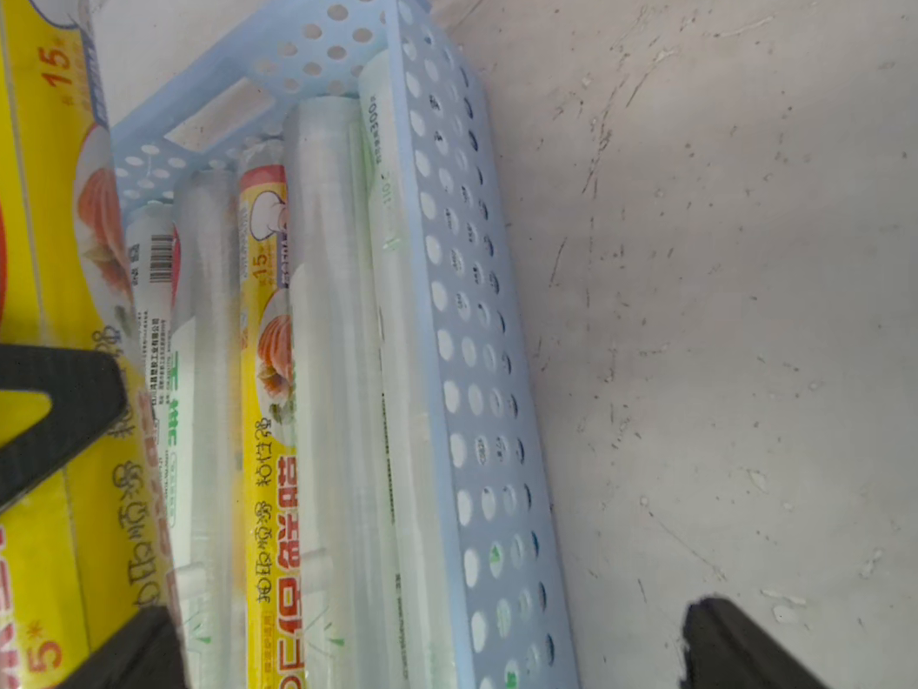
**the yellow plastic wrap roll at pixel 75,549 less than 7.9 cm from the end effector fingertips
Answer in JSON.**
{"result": false}

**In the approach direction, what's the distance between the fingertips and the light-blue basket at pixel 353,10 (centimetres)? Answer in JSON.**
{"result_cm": 19.9}

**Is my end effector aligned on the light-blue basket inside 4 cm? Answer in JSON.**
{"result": false}

